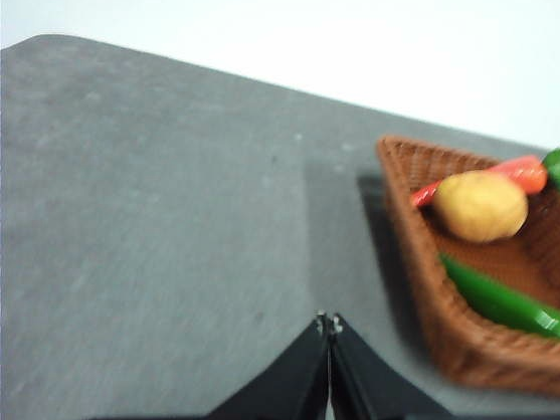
Operator: Estimate the sideways and vertical offset of the wicker basket at <473, 351> from the gripper's line of sight. Use cm. Answer in JSON. Count right and up as positive.
Robot: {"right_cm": 8.0, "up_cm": -7.7}
Operator: Tell me the sideways distance I'd have to cover to line up with the pepper at <523, 307>. Use cm. Answer in JSON. Use signs: + is right.
Robot: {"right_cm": 13.6}
Operator: What is the depth gap between the gripper fingertips and the carrot at <523, 175>, along the approach direction only in cm? Answer in JSON.
Robot: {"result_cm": 34.2}
Operator: Camera view: the carrot at <523, 175> left or right of the gripper? Answer in JSON.
Robot: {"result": "right"}
Operator: Report the depth value at the potato at <482, 205>. Use cm. Answer in JSON.
Robot: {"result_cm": 40.9}
Operator: How far ahead along the tool axis is the pepper at <523, 307> from the TCP in cm? Answer in JSON.
Robot: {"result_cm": 16.9}
Operator: How far should the end effector advance along its axis to be level with the wicker basket at <473, 351> in cm? Answer in JSON.
Robot: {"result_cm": 10.1}
